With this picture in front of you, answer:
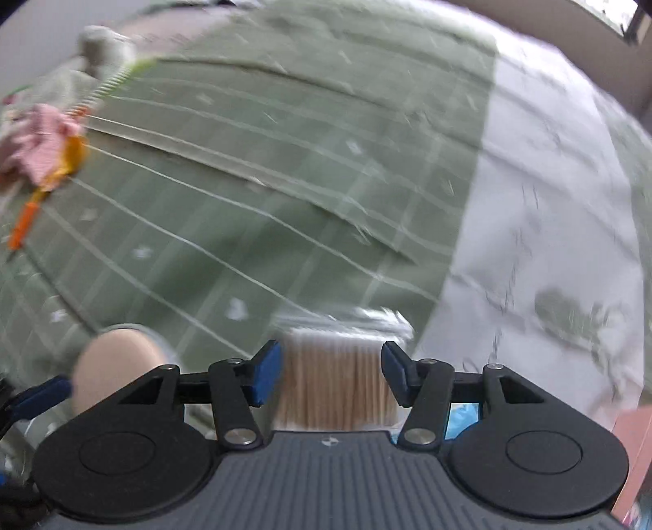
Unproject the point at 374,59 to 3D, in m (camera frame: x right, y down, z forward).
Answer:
(0.064, -0.317, 0.364)

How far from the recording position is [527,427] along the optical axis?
0.165ft

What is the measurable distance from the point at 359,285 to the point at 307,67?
0.315 metres

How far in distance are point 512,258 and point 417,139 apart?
15.5cm

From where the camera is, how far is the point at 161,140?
26.8 cm

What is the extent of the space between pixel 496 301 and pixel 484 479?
207 millimetres

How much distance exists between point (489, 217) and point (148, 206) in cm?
31.1

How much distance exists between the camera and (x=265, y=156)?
26.0cm

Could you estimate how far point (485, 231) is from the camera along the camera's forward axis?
24.6 centimetres

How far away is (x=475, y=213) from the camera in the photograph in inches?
9.97

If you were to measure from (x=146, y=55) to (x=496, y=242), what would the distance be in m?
0.640

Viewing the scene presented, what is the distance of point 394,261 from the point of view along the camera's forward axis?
0.225m

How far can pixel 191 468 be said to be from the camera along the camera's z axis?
0.044 m

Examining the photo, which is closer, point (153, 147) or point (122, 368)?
point (122, 368)

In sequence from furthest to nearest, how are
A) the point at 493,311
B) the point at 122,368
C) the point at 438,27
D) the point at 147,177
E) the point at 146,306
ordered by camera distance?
the point at 438,27
the point at 147,177
the point at 493,311
the point at 146,306
the point at 122,368

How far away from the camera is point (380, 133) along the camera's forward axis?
0.944 feet

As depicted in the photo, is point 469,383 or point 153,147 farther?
point 153,147

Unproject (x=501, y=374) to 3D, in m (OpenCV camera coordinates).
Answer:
(0.050, 0.029, 0.076)

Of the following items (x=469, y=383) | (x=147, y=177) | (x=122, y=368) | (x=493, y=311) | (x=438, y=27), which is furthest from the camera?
(x=438, y=27)

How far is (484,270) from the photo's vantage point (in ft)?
0.752

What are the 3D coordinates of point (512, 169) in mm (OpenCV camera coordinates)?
(204, -118, 285)

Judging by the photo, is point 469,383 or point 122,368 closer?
point 469,383

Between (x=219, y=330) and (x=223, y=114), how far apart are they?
0.775 ft
